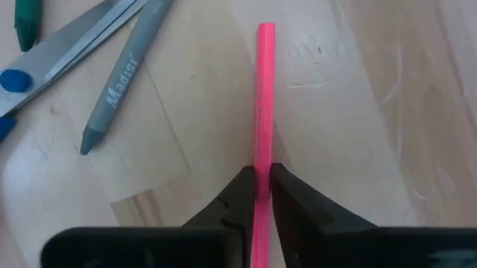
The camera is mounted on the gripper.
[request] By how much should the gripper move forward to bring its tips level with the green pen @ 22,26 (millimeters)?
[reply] Roughly 5 mm
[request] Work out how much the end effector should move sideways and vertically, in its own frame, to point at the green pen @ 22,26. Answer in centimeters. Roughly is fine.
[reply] Left 9 cm; up 6 cm
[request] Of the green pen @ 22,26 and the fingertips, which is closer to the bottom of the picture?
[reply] The fingertips
